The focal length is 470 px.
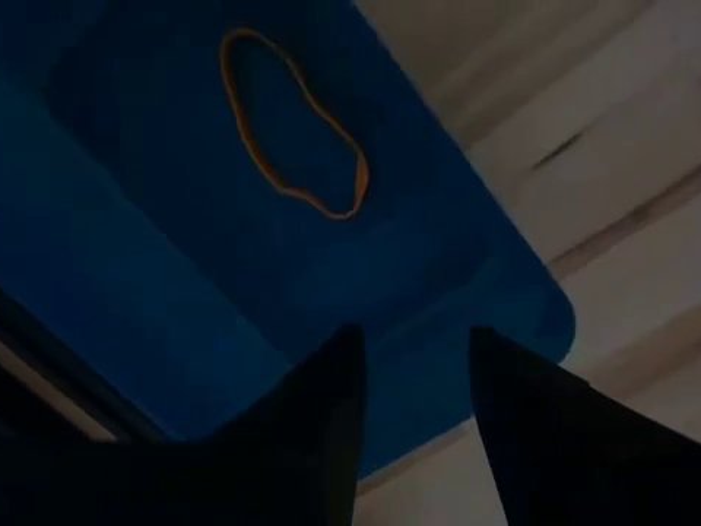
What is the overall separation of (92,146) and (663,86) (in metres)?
0.215

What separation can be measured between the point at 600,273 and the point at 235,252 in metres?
0.152

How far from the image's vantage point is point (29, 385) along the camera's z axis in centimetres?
23.7

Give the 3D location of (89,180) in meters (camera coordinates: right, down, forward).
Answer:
(-0.102, -0.032, 0.191)

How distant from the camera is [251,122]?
0.182m

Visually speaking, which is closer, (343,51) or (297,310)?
(343,51)

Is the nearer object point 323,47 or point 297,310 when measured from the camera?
point 323,47

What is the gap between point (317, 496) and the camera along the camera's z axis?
0.189ft

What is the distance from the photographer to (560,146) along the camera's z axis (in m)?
0.172

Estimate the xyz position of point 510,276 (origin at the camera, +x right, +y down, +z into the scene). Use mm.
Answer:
(67, 6, 193)

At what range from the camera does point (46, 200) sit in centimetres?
17.1

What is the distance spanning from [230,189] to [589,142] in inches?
5.48

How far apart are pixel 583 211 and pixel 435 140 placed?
6.5 cm

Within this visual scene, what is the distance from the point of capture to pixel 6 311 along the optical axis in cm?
20.1

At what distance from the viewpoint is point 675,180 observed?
17.2 cm

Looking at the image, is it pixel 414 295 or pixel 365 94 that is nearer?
pixel 365 94

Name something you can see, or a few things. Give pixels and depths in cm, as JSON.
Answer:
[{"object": "blue basket", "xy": [129, 219], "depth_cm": 19.6}]

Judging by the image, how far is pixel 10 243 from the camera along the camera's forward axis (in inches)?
5.98
